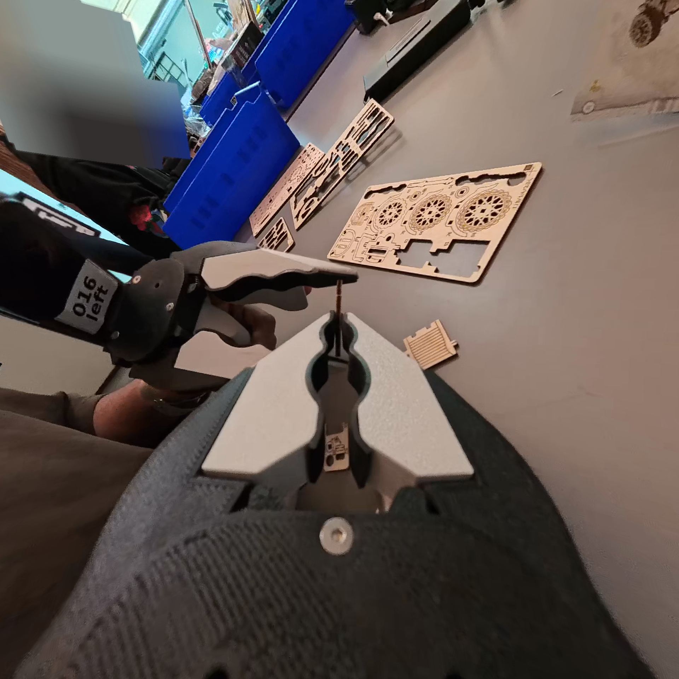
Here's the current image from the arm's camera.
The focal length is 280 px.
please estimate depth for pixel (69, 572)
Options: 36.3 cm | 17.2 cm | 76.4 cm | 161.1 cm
17.2 cm
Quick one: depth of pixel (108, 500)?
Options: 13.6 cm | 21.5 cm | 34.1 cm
21.5 cm
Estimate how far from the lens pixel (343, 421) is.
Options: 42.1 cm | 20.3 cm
20.3 cm
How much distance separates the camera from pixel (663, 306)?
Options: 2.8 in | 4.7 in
4.7 in
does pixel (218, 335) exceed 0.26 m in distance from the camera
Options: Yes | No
No
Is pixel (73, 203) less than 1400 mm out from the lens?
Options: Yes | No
Yes
